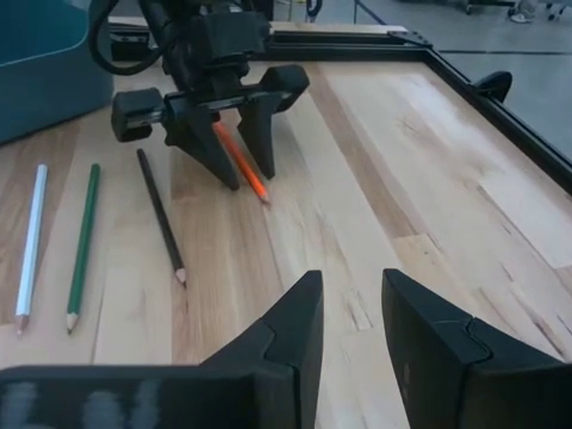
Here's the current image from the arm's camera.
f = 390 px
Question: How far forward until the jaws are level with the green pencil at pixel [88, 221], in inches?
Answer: 7.4

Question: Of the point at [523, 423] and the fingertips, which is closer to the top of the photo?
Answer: The fingertips.

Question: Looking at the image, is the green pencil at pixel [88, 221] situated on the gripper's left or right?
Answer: left

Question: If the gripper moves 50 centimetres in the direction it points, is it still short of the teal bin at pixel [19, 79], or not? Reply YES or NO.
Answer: NO.

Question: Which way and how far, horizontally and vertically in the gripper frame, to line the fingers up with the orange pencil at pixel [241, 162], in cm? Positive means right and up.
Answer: -8.5, -2.9

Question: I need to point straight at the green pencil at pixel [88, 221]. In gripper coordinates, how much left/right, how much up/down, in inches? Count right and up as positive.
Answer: -7.5, -2.1

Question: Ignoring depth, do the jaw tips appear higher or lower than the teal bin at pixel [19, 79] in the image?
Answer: Lower.

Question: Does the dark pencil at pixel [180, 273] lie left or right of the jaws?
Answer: left

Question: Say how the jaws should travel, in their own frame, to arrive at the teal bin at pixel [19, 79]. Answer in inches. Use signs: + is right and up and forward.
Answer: -10.8, 2.0, 10.4

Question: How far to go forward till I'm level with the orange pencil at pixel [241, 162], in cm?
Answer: 28.2

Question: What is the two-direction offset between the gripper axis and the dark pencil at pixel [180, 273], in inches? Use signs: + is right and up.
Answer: -4.3, -3.2

